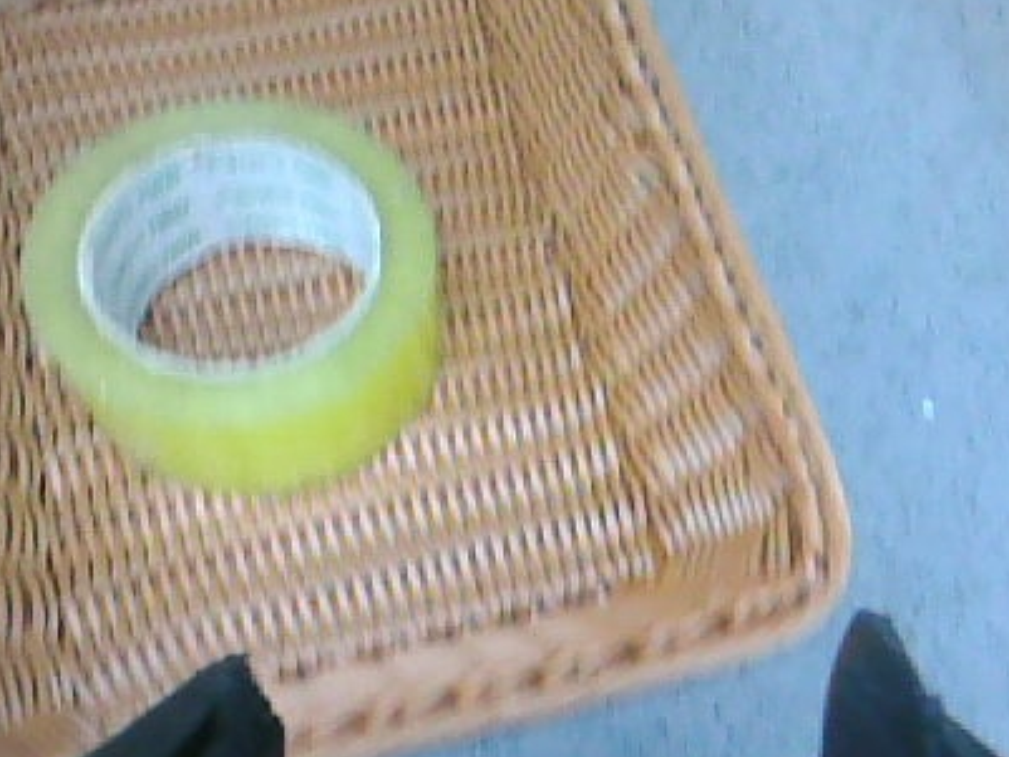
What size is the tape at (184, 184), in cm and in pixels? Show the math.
Real size ≈ 11.0 cm
Opposite edges: (23, 296), (439, 296)
Size in pixels = 439 − 23 = 416 px
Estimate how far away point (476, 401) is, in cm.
38.7
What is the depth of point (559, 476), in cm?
37.5
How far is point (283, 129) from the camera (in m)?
0.364
